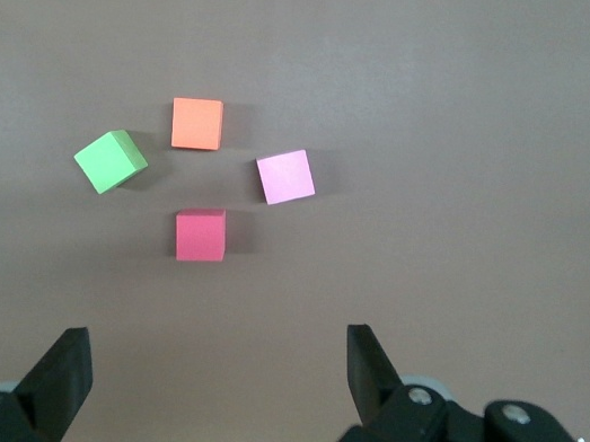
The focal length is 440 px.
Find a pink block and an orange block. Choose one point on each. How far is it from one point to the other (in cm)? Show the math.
Pink block: pixel (199, 227), depth ≈ 56.7 cm
Orange block: pixel (196, 117), depth ≈ 55.4 cm
Difference in the image plane ≈ 14.0 cm
Depth difference = 56.7 - 55.4 = 1.3 cm
Total distance = sqrt(difference in the image plane^2 + depth difference^2) = sqrt(14.0^2 + 1.3^2) = 14.1 cm
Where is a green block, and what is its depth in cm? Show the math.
Position in the image: (112, 159)
Edge pixels: (97, 139), (124, 180)
Span in the image = sqrt((124 - 97)^2 + (180 - 139)^2) = 49 px
Actual span ≈ 6.3 cm
Distance = focal length * actual span / span in the image = 440 * 6.3 / 49 = 56.6 cm
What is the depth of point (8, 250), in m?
0.635
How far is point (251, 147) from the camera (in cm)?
61.4
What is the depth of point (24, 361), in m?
0.649
